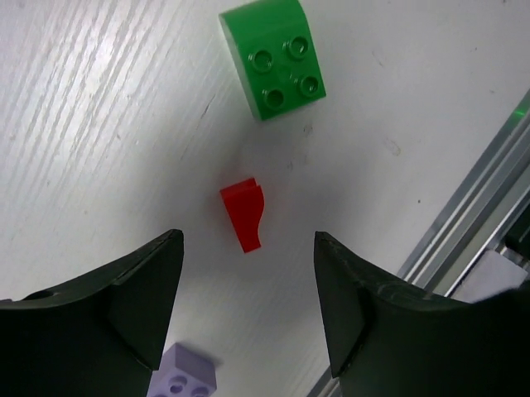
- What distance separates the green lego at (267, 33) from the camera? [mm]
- The depth is 131 mm.
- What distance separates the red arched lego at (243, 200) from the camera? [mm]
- The depth is 156 mm.
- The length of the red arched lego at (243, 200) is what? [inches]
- Around 1 in, longest side.
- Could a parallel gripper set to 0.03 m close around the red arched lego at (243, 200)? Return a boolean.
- true
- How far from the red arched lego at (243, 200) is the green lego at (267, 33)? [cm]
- About 7 cm, straight-line.
